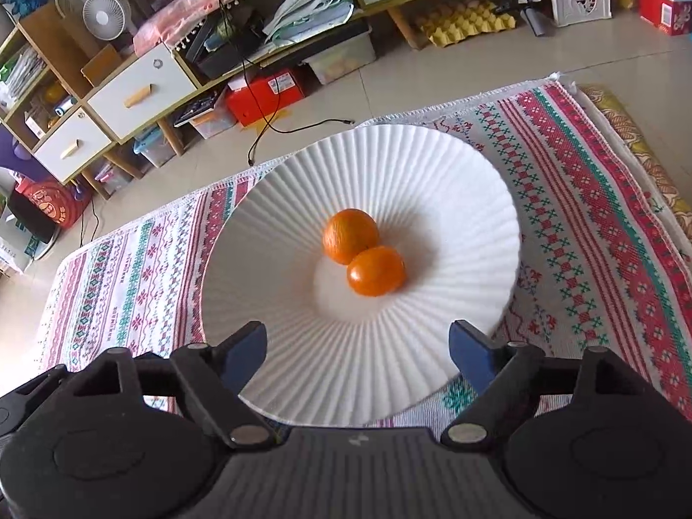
Would a 1 inch slot accommodate the big orange at (350, 232) widthwise?
no
I want to know how far the patterned cloth at (604, 274) is from the camera.
around 7.2 inches
Please report the distance between the lens and the big orange at (350, 232).
around 9.0 inches
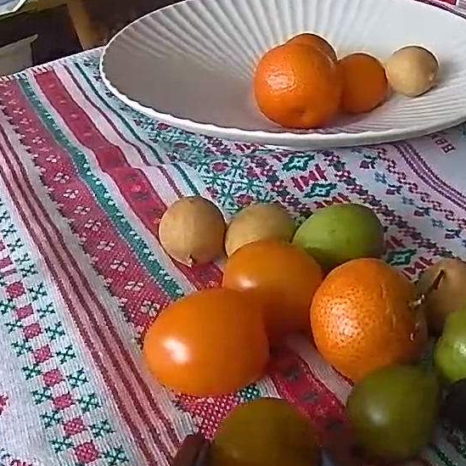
Would a 0.4 inches slot accommodate the tan round fruit at (189, 227) widthwise?
no
I want to know how far the tan round fruit at (189, 227) is from the camera.
around 9.1 inches
Please report the distance between the lens and the white ribbed bowl at (185, 61).
around 13.1 inches
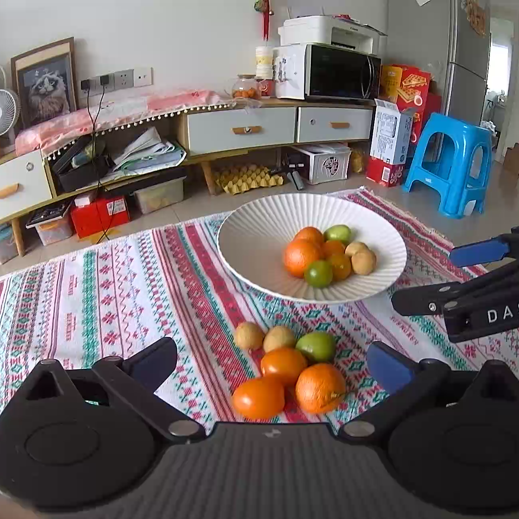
I want to know how far the microwave at (308, 71) is from the camera.
around 40.4 inches
Please report the distance between the lens and the green fruit at (317, 346).
around 9.3 inches
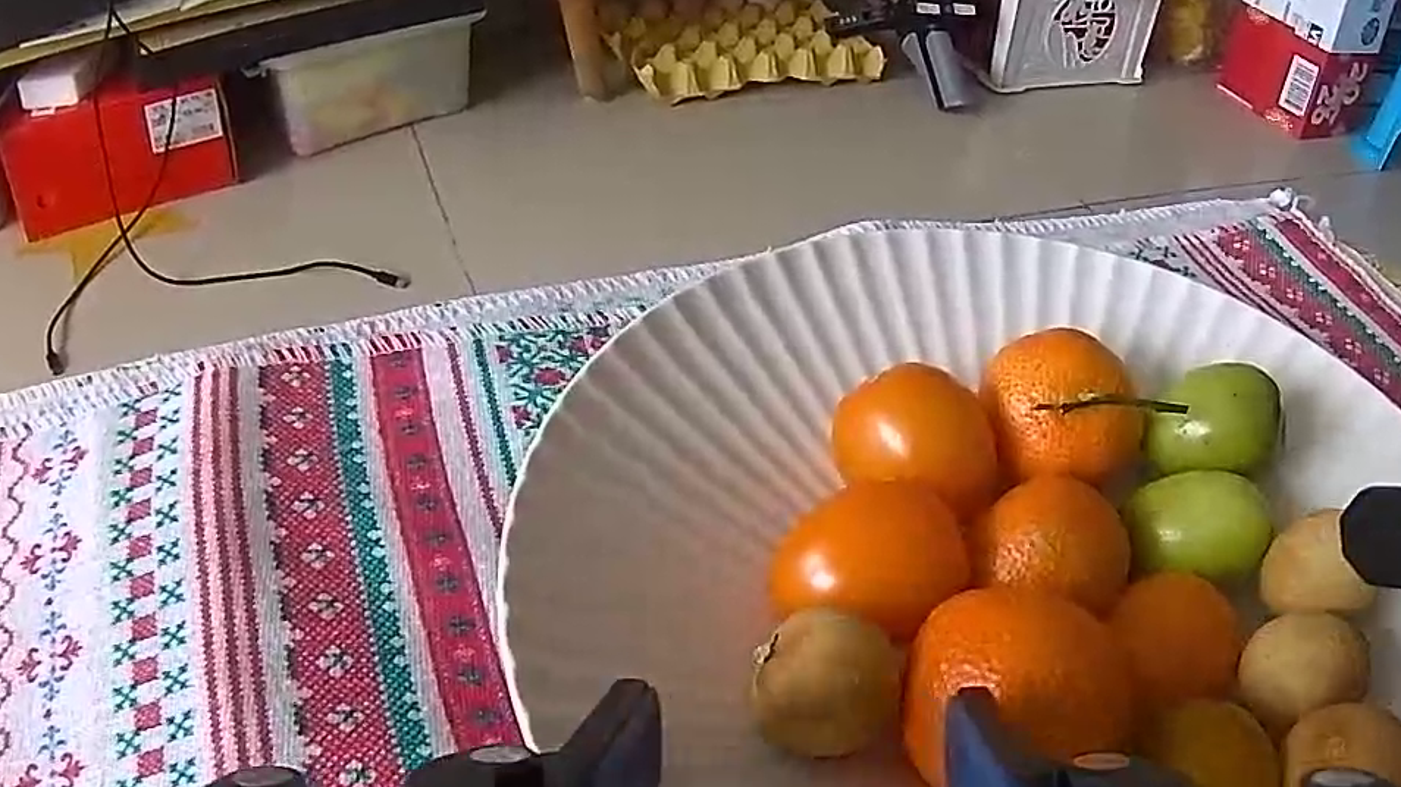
I want to know how far the small brownish-yellow fruit at (830, 670) is from the camera.
around 7.1 inches
Please report the distance between the lens and the small tan fruit at (1351, 736).
around 6.6 inches
